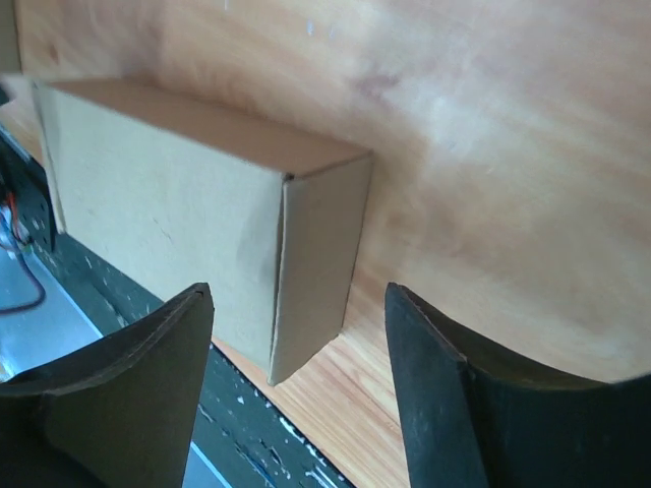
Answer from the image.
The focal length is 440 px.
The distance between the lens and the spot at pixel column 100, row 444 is 2.6 inches.
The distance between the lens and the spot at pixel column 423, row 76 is 6.0 inches.
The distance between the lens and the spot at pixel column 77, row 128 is 7.9 inches.
